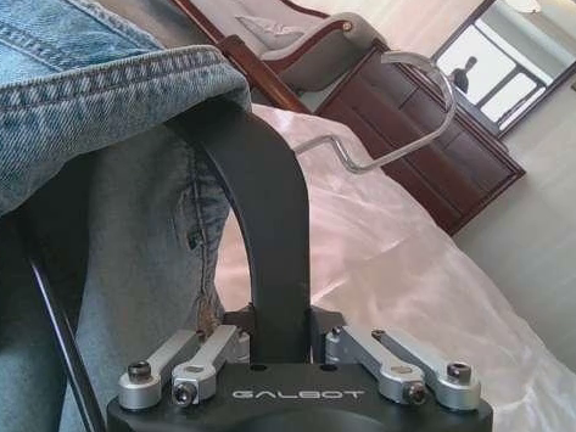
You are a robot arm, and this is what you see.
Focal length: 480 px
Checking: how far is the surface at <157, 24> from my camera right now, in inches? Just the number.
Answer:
127.8
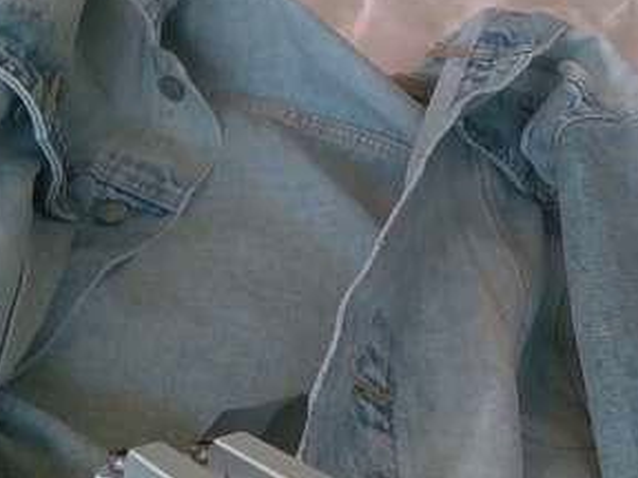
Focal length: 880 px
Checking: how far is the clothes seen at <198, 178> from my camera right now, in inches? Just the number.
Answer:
19.7
